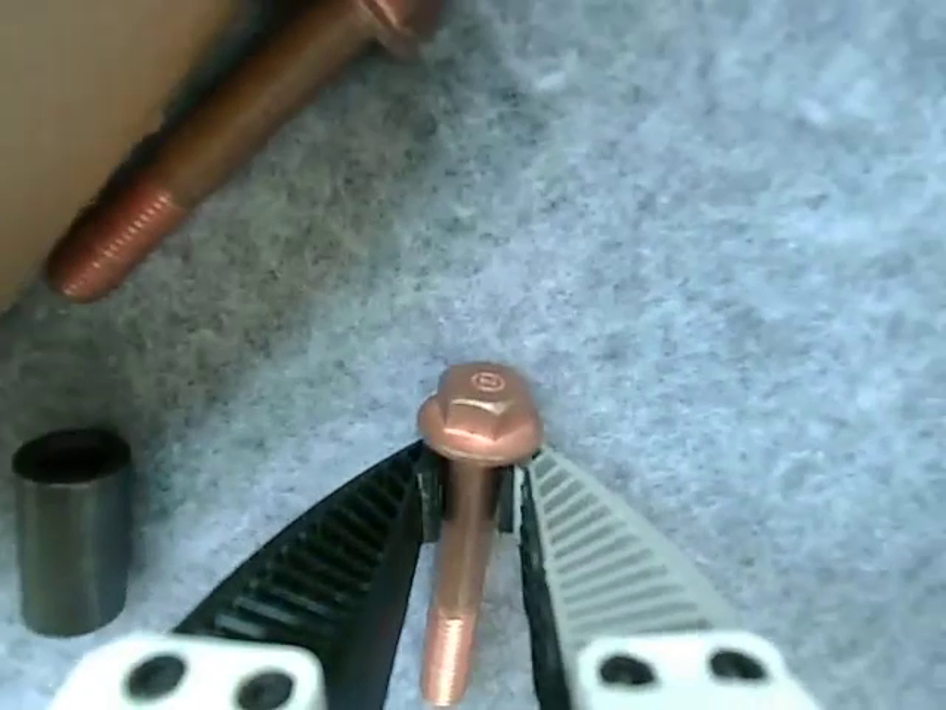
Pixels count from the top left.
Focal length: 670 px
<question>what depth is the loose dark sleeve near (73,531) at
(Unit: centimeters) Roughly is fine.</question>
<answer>Maybe 11 centimeters.</answer>
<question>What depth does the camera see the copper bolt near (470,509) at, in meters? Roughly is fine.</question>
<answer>The camera is 0.11 meters from the copper bolt near (470,509).</answer>
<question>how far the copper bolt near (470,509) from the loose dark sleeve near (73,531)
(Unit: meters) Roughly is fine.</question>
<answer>About 0.07 meters.</answer>
